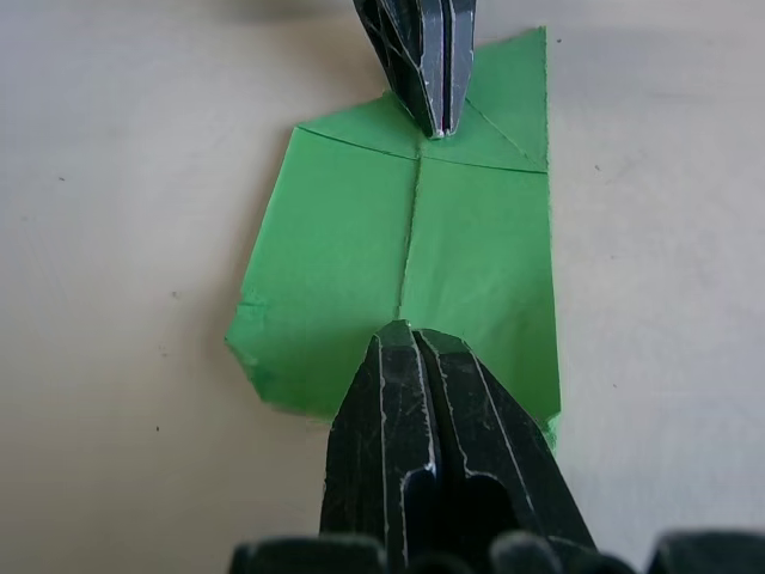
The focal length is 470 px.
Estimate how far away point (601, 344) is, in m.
0.10
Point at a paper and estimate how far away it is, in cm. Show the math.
Position in the image: (391, 224)
Edge pixels: (259, 236), (547, 225)
Size in pixels = sqrt((547 - 259)**2 + (236 - 225)**2) = 288 px
Real size ~ 6.8 cm
Distance = focal length * real size / size in pixels = 470 * 6.8 / 288 = 11.1 cm
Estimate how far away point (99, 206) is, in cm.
11.6
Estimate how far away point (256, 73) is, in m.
0.13
